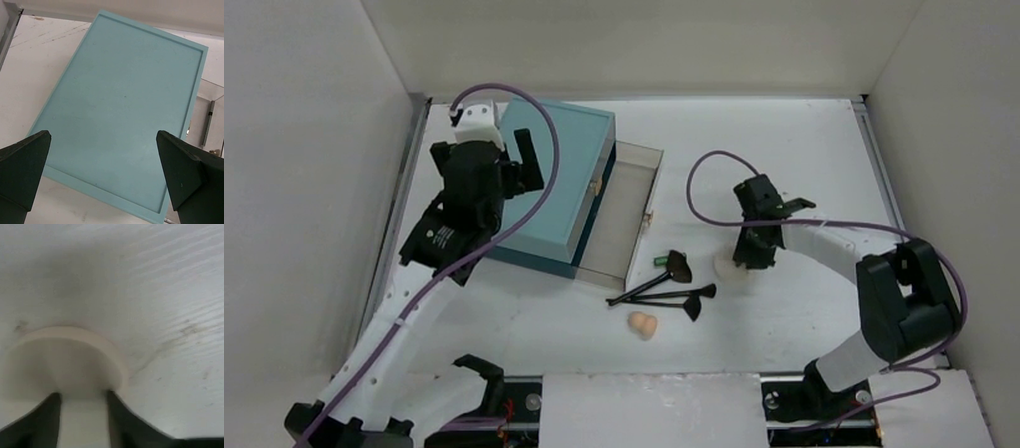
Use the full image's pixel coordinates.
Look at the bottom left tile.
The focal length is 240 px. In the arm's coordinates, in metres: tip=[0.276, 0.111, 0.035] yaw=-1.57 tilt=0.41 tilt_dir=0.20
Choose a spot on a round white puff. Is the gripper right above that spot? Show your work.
Round white puff: pixel (64, 361)
Spot straight below the gripper: (85, 387)
Offset right in the picture ≈ -0.013 m
Offset up in the picture ≈ 0.019 m
Picture right, in the arm's axes = (cos(yaw), sin(yaw)) = (cos(-1.57), sin(-1.57)) = (0.001, -1.000)
Picture up, in the arm's axes = (-sin(yaw), cos(yaw)) = (1.000, 0.001)
Move = offset right × picture right + offset up × picture up = -0.013 × (0.001, -1.000) + 0.019 × (1.000, 0.001) = (0.019, 0.013) m
New position = tip + move = (0.276, 0.111) + (0.019, 0.013) = (0.295, 0.124) m
Distance to move = √(0.019² + 0.013²) = 0.023 m
Lined up (within 0.02 m)? 0.023 ≥ 0.02, so no
